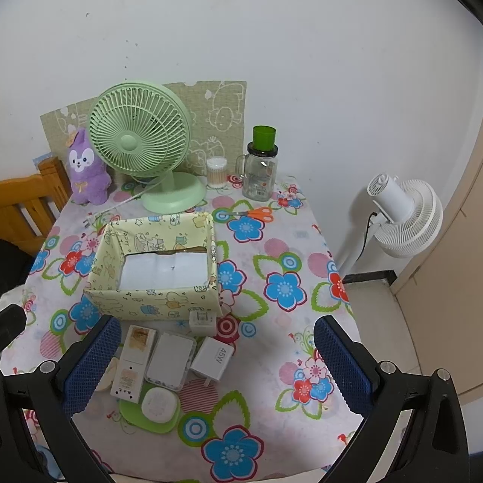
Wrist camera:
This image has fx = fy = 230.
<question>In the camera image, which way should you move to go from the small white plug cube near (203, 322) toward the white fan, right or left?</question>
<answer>Right</answer>
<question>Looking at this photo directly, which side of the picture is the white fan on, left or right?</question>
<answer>Right</answer>
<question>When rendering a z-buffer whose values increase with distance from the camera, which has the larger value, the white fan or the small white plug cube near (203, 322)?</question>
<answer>The white fan</answer>
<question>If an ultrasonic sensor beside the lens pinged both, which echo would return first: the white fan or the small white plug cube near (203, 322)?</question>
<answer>The small white plug cube</answer>
